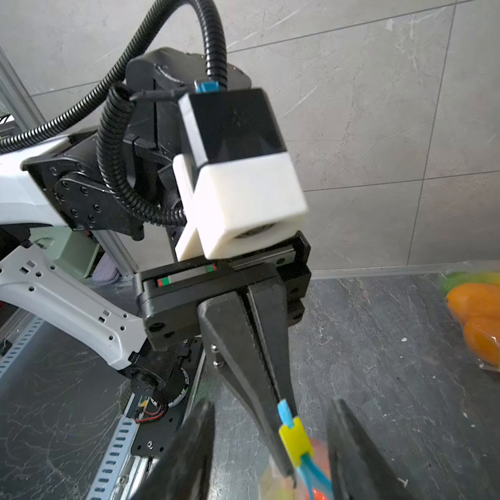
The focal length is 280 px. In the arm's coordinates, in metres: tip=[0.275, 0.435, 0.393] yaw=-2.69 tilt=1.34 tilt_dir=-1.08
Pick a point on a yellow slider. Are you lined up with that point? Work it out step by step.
Yellow slider: at (295, 437)
Going straight down, the gripper lands at: (285, 444)
Error right in the picture ≈ 0.004 m
Error up in the picture ≈ 0.002 m
Picture right, in the arm's axes = (cos(yaw), sin(yaw)) = (cos(-2.69), sin(-2.69)) = (-0.900, -0.436)
Picture up, in the arm's axes = (-sin(yaw), cos(yaw)) = (0.436, -0.900)
Move = error right × picture right + error up × picture up = 0.004 × (-0.900, -0.436) + 0.002 × (0.436, -0.900) = (-0.003, -0.004) m
New position = tip + move = (0.275, 0.435) + (-0.003, -0.004) = (0.272, 0.431) m
Length of the move = √((-0.003)² + (-0.004)²) = 0.005 m
Lined up (within 0.02 m)? 0.005 < 0.02, so yes
